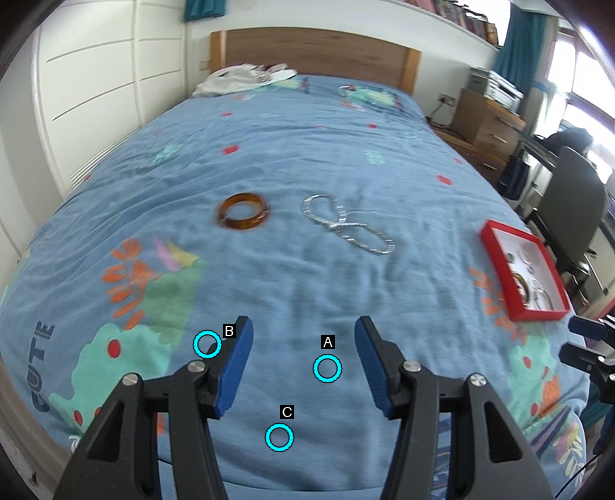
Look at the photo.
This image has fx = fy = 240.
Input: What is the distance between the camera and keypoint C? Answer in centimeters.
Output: 16.5 cm
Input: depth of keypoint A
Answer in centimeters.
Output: 21.6 cm
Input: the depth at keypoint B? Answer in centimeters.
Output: 21.9 cm
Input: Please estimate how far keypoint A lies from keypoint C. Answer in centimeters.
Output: 8.4 cm
